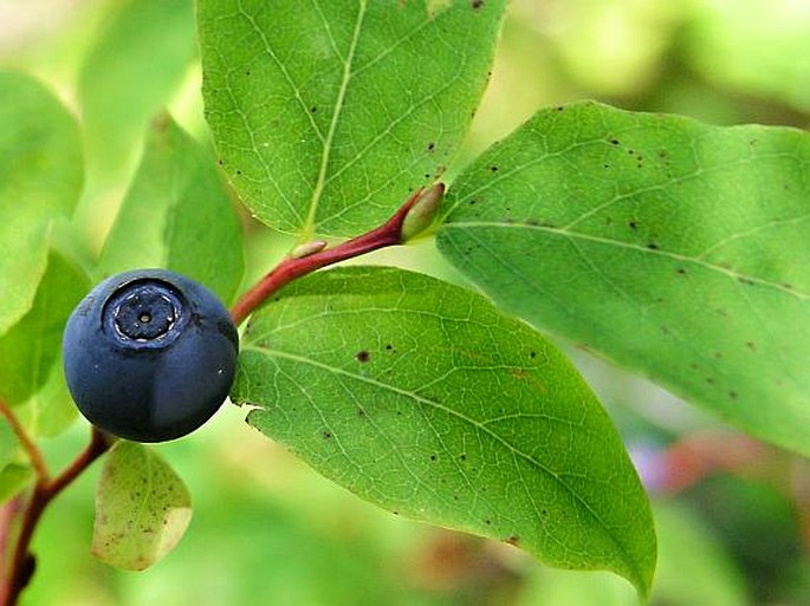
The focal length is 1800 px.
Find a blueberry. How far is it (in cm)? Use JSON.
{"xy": [149, 354], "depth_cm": 8.7}
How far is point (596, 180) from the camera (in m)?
0.092
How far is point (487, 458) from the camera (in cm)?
9.1
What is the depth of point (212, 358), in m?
0.088
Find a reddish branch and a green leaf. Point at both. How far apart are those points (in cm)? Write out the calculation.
Reddish branch: at (325, 259), depth: about 9.4 cm
Green leaf: at (445, 416), depth: about 9.2 cm
Gap across the image: about 1.0 cm
Depth gap = 9.4 - 9.2 = 0.2 cm
Total distance = sqrt(gap across the image^2 + depth gap^2) = sqrt(1.0^2 + 0.2^2) = 1.0 cm
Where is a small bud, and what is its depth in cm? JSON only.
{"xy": [422, 213], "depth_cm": 9.3}
